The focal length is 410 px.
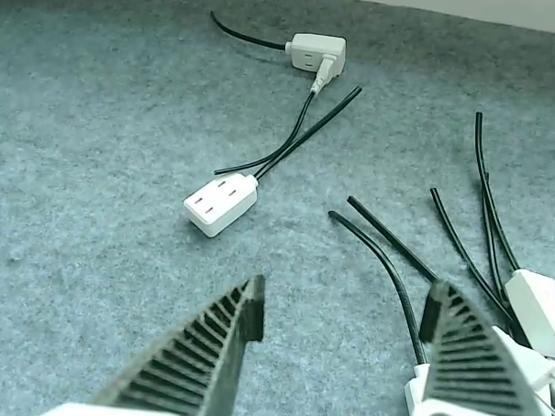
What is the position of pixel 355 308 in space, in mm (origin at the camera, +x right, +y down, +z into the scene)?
(51, 66, 268)

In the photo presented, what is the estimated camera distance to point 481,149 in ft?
1.046

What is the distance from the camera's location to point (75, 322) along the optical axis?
11.13 inches

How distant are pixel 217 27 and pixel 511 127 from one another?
0.308 metres

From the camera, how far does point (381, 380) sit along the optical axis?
24.3cm

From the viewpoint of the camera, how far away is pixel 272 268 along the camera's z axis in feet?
0.948

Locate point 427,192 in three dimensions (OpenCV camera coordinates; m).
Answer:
(0.114, -0.012, 0.311)

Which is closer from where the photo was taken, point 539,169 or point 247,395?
point 247,395

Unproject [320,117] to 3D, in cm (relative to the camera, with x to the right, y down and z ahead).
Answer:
(3.8, -8.0, 36.4)

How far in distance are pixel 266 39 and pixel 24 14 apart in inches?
11.95

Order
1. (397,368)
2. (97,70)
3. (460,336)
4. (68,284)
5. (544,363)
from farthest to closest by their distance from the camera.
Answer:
(97,70), (68,284), (397,368), (544,363), (460,336)

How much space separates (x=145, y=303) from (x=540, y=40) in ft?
1.404

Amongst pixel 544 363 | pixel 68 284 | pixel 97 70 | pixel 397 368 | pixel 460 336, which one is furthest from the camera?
pixel 97 70

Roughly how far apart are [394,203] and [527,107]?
15.5 centimetres

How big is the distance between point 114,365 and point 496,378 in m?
0.244

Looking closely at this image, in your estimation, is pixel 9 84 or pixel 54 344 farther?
pixel 9 84

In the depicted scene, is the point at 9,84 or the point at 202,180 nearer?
the point at 202,180

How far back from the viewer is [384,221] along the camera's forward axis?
0.989 ft

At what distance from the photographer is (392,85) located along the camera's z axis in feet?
1.239

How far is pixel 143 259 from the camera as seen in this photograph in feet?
0.997

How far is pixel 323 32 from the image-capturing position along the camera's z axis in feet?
1.408

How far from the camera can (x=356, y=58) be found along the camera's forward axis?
1.324 feet

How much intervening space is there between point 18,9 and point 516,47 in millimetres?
561
